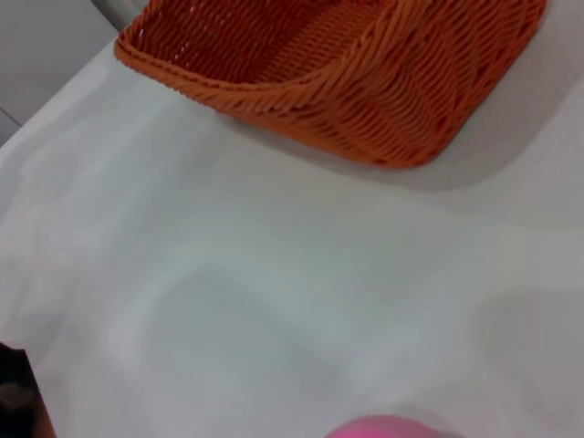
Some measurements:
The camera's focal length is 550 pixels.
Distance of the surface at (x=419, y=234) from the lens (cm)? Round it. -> Depth: 28 centimetres.
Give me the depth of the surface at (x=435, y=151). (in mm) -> Looks like 297 millimetres.
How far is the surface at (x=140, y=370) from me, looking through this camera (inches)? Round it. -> That's 13 inches.
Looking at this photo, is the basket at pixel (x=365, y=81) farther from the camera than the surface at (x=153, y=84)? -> no
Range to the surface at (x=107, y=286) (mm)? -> Depth: 402 millimetres.
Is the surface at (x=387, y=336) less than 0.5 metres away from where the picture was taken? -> yes
